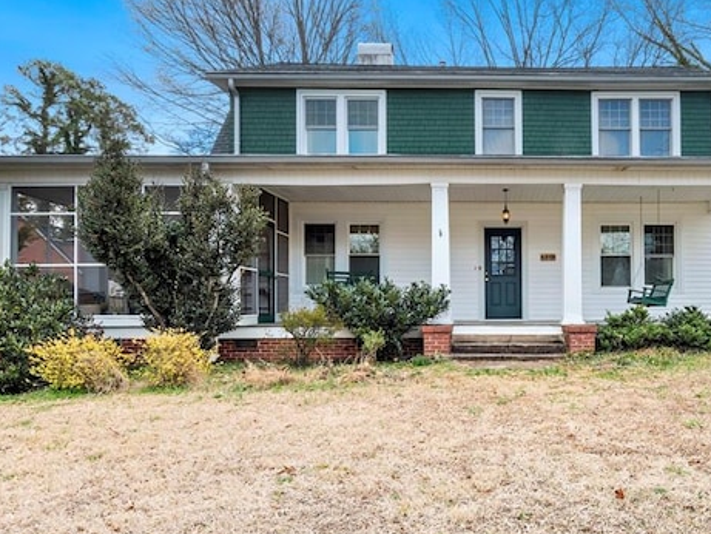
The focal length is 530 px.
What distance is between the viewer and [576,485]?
3107 millimetres

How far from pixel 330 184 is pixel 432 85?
11.3 feet

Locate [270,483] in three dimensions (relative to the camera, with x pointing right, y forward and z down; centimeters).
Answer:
(-53, 341, 138)

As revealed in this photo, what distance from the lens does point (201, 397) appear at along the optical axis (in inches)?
244

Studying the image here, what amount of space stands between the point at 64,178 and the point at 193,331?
11.8ft

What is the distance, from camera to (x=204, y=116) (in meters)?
20.6

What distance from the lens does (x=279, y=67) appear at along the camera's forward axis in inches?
501

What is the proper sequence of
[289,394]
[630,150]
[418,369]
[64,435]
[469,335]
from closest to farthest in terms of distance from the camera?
[64,435], [289,394], [418,369], [469,335], [630,150]

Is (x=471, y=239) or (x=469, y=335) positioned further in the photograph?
(x=471, y=239)

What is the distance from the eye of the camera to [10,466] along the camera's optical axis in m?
4.02

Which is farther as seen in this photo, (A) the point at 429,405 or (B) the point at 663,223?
(B) the point at 663,223

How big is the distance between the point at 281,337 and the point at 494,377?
368 cm

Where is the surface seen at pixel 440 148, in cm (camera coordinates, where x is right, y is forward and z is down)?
(175, 1093, -241)

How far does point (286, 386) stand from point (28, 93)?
22.6m

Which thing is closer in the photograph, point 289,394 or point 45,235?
point 289,394

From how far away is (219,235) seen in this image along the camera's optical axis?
7.98 metres

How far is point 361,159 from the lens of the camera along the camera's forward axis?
894cm

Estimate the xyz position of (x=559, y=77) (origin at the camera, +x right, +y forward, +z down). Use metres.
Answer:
(4.10, 10.59, -3.79)

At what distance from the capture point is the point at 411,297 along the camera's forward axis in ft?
28.3

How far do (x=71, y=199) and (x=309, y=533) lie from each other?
8.62 metres

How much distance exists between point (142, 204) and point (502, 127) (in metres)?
7.13

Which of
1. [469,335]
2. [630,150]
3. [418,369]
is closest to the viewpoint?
[418,369]

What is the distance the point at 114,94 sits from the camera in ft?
77.1
